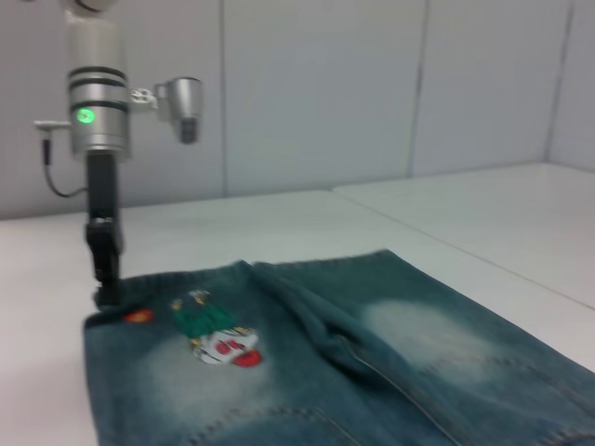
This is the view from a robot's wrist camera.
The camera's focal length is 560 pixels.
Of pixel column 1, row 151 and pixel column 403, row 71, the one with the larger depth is pixel column 403, row 71.
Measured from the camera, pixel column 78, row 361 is 0.498 m away.
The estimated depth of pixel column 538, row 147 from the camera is 1.255 m.
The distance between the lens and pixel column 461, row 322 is 0.562 m.
